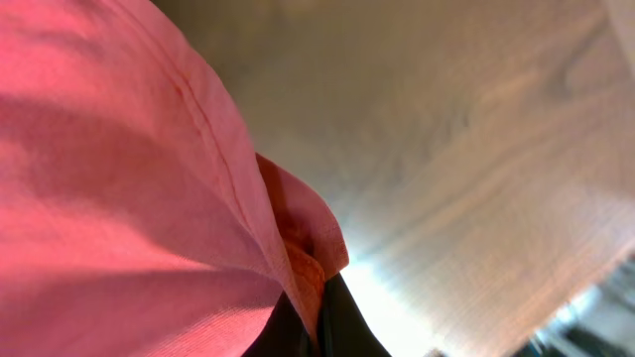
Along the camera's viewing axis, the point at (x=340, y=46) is 28 centimeters out.
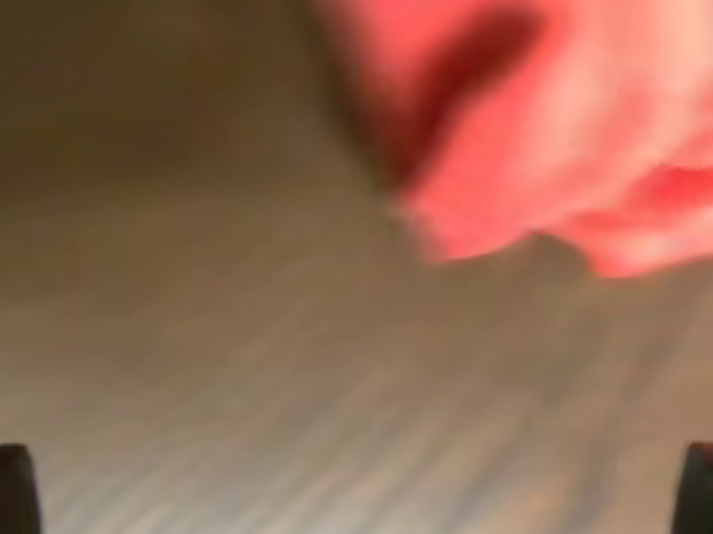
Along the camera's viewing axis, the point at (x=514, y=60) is 17 centimeters out.
